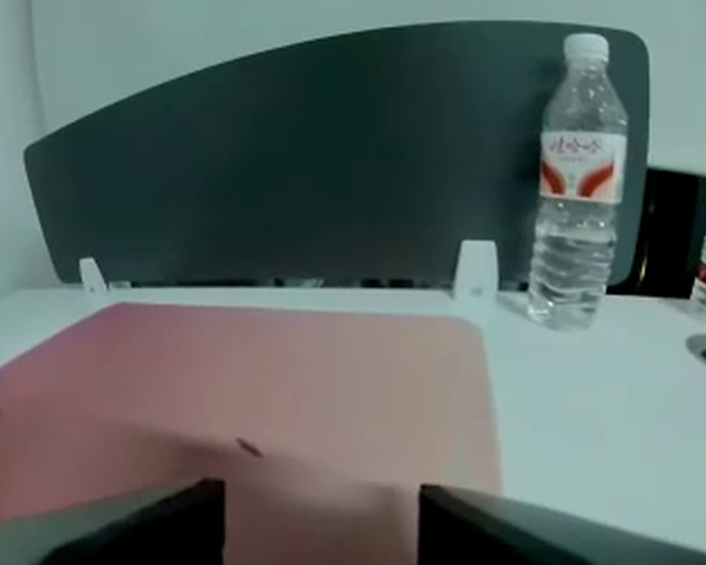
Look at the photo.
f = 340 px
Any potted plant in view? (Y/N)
N.

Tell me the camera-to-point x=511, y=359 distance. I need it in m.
Approx. 0.235 meters.

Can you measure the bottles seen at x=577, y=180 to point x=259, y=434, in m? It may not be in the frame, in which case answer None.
Approx. 0.268 meters.

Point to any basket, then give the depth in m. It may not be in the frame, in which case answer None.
None

